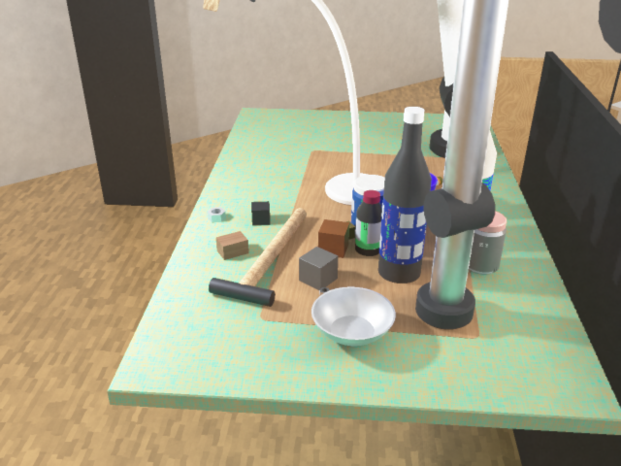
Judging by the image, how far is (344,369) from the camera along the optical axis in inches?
36.03

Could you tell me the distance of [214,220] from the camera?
4.170ft

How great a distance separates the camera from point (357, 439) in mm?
1843

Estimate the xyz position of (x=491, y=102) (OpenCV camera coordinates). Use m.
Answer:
(0.237, -0.171, 0.827)

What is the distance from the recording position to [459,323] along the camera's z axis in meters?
0.98

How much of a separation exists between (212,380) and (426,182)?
0.45m

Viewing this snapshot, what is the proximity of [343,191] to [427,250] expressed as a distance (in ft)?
0.83

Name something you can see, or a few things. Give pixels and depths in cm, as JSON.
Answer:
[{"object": "nut", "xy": [216, 215], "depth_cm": 126.5}, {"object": "cube", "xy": [260, 213], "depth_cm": 124.8}, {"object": "hammer", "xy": [259, 268], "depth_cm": 109.2}]

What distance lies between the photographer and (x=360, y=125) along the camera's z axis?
172.3cm

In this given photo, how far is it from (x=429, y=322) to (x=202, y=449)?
1069mm

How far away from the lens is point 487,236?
1.07 meters

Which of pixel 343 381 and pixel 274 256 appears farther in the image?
pixel 274 256

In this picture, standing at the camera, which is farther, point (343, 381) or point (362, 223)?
point (362, 223)

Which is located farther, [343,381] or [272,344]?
[272,344]

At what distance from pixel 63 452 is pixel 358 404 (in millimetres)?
1275

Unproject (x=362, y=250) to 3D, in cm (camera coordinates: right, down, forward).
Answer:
(9.6, 3.3, 116.7)

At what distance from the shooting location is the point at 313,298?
1.06 metres

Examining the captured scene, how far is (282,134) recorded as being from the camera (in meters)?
1.67
